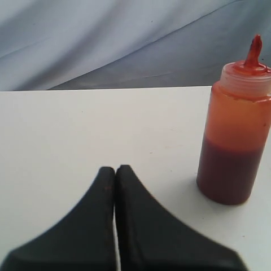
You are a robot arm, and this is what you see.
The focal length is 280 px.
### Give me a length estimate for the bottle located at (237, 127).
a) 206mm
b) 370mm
a

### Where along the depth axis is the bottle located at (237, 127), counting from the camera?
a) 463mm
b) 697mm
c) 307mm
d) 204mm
c

